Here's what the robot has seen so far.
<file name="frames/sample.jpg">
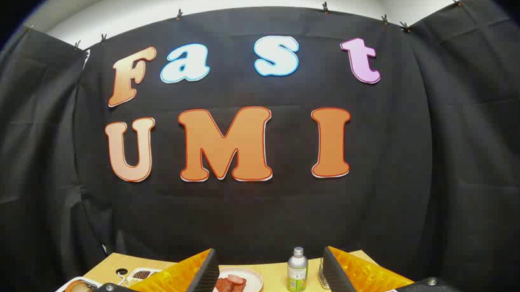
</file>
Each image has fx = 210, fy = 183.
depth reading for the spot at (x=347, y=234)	81 cm
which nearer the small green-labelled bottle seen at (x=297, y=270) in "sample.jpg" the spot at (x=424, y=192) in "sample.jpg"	The small green-labelled bottle seen at (x=297, y=270) in "sample.jpg"
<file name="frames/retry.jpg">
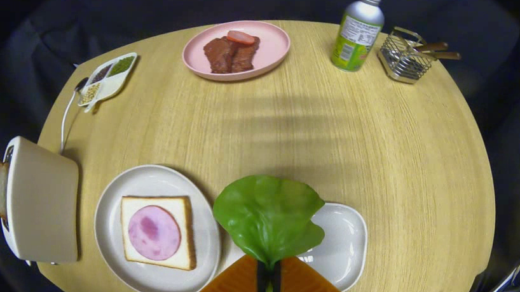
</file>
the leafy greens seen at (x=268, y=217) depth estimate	13 cm
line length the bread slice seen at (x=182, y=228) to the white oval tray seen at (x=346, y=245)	21 cm
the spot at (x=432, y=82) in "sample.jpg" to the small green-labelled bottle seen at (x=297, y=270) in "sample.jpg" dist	110 cm
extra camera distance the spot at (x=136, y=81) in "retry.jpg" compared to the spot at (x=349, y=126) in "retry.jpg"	8 cm
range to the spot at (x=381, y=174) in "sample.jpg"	83 cm
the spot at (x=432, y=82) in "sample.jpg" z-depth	71 cm
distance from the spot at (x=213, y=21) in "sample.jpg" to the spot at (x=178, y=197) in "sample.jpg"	98 cm
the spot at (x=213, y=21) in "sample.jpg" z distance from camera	86 cm
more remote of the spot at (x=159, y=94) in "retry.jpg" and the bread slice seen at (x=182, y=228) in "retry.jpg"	The spot at (x=159, y=94) in "retry.jpg"
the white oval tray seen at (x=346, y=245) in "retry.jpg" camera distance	22 cm
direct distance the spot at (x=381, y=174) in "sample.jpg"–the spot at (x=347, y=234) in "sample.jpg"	36 cm
